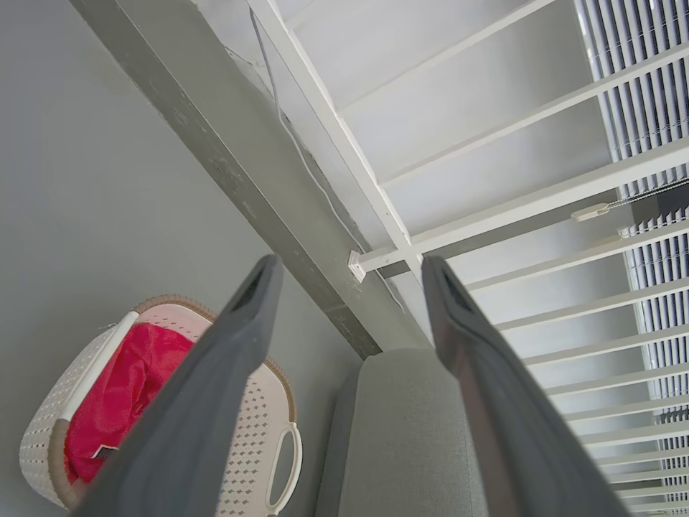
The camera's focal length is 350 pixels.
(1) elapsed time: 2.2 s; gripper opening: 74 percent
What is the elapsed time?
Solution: 2.2 s
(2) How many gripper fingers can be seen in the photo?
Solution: There are two gripper fingers.
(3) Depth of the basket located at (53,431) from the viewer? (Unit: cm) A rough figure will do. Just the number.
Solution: 28
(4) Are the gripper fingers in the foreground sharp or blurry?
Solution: They are blurry.
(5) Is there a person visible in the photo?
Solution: No, nobody is visible.
